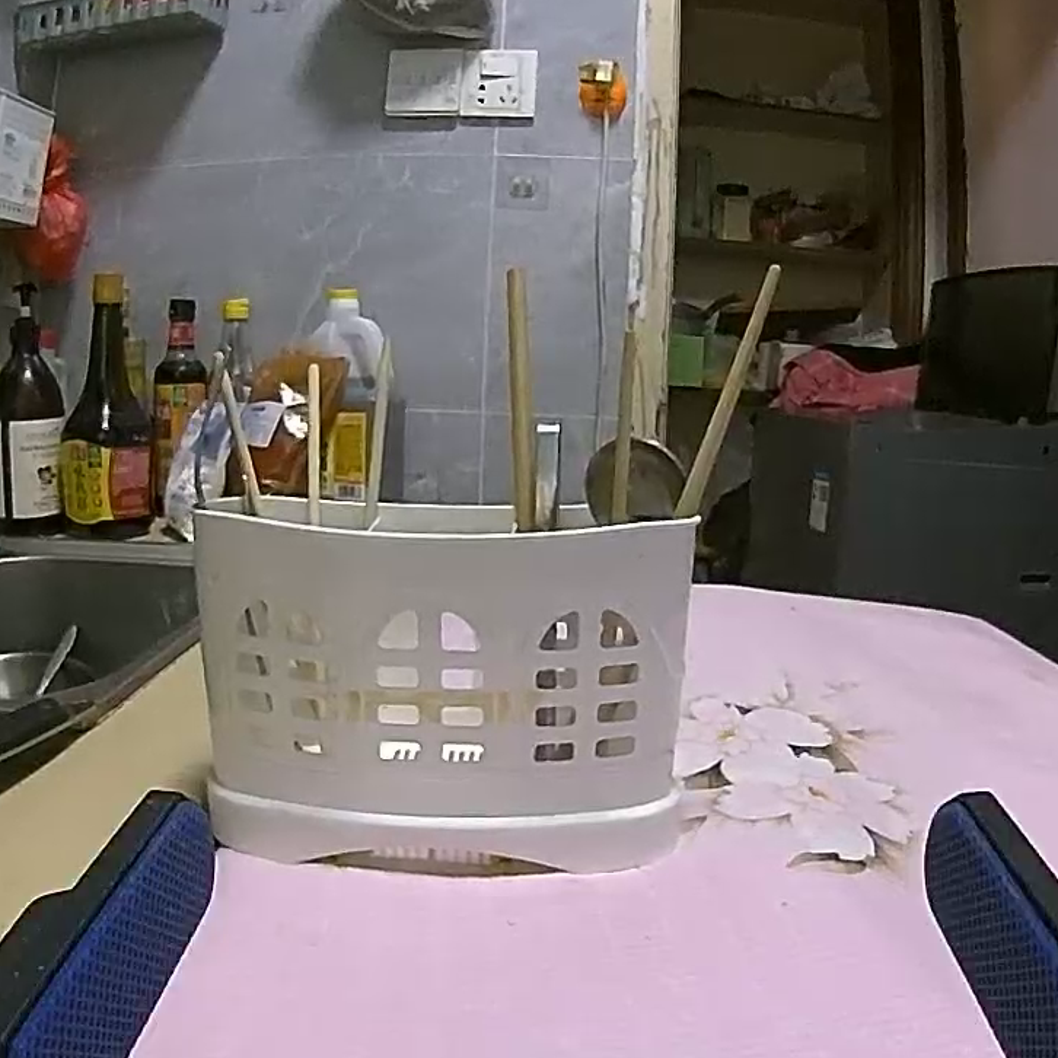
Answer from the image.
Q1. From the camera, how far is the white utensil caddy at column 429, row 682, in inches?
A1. 11.6 in

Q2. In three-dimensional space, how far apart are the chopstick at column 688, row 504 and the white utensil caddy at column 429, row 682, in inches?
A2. 4.3 in

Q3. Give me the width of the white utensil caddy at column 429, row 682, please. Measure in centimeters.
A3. 17.1 cm

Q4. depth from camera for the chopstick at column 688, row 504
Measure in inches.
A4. 12.5 in

